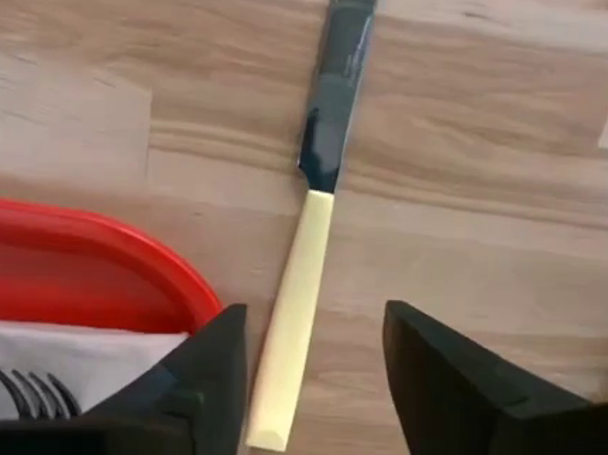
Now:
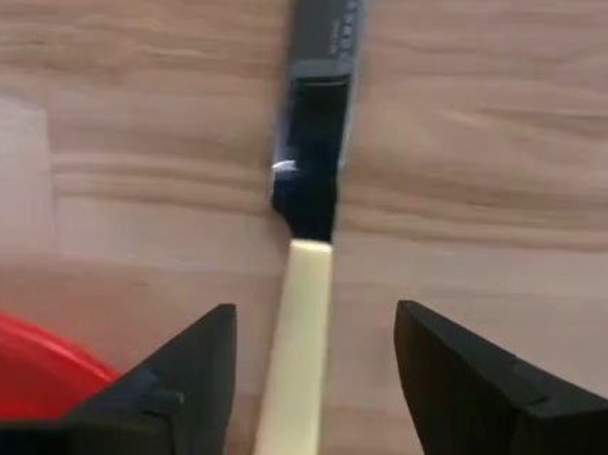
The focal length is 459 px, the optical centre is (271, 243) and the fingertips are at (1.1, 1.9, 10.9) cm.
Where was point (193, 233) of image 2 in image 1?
[240, 182]
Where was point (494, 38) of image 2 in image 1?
[441, 76]
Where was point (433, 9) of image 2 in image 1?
[408, 54]
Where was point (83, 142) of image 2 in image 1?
[174, 114]
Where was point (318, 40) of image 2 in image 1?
[337, 65]
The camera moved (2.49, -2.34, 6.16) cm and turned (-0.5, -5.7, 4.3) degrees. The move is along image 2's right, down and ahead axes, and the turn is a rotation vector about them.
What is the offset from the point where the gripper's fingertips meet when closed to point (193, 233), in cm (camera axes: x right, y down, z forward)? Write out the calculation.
Same point in image 1: (240, 182)
Lens distortion: small
With the camera's turn undone = (240, 182) rotated by (0.5, 5.7, -4.3) degrees = (281, 179)
Shift in x = 281 - 193 = 88 px
Pixels from centre = 281 - 271 = 10 px
Depth = (focal length * move right - pixels from centre * move ahead) / shift = (459 * 2.49 - 10 * 6.16) / 88 = (1142.91 - 61.6) / 88 = 1081.31 / 88 = 12.3 cm
Right of the camera = (x - centre x) * depth / focal length = (193 - 271) * 12.3 / 459 = -2.1 cm
Down from the camera = (y - centre y) * depth / focal length = (233 - 243) * 12.3 / 459 = -0.3 cm
From the fingertips = (right, down, depth) - fingertips = (-2.1, -0.3, 12.3) - (1.1, 1.9, 10.9) = (-3.2, -2.2, 1.4) cm
If I closed now, would that point be between the fingertips? no
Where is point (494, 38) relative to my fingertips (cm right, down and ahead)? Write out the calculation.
Same point in image 1: (441, 76)
Lens distortion: small, but the point shifts too little to triangulate reliably
Estimated depth ~ 10.4 cm
Right of the camera = (x - centre x) * depth / focal length = (494 - 271) * 10.4 / 459 = 5.1 cm
Down from the camera = (y - centre y) * depth / focal length = (38 - 243) * 10.4 / 459 = -4.6 cm
From the fingertips = (right, down, depth) - fingertips = (5.1, -4.6, 10.4) - (1.1, 1.9, 10.9) = (4.0, -6.5, -0.5) cm
If I closed now, would that point be between the fingertips? no
